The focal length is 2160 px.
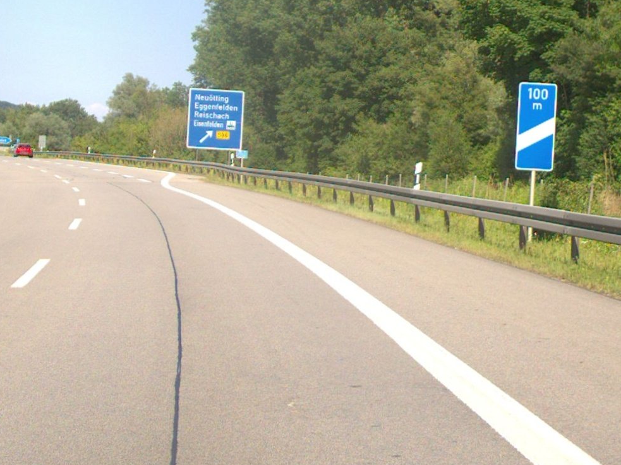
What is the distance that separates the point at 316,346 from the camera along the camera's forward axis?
16592 millimetres

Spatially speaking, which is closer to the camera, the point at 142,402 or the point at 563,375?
the point at 142,402

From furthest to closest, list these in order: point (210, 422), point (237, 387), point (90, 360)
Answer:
point (90, 360), point (237, 387), point (210, 422)

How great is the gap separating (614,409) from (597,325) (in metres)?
6.01

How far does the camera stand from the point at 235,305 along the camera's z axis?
2082 centimetres

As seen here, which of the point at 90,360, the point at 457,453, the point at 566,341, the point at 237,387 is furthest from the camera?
the point at 566,341

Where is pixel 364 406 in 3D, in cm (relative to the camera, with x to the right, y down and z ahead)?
(32, 102, 1284)

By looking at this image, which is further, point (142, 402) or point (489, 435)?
point (142, 402)

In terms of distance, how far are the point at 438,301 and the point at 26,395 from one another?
854 centimetres

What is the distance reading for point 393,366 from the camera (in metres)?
15.1

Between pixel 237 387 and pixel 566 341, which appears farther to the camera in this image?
pixel 566 341

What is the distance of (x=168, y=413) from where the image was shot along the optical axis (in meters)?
12.4

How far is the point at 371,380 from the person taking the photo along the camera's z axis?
46.5 feet

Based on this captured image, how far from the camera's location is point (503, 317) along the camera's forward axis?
19.4m

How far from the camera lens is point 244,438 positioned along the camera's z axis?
11.3 meters

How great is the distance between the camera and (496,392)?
44.2ft

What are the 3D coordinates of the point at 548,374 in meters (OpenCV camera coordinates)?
(1.59, 0.94, 14.55)

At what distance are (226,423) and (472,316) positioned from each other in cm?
775

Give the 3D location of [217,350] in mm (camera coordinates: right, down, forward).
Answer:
(-698, 879, 16228)

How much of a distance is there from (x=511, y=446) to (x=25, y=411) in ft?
9.63

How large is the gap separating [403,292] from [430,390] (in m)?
9.05

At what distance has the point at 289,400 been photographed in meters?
13.0

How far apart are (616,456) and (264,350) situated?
5882 mm
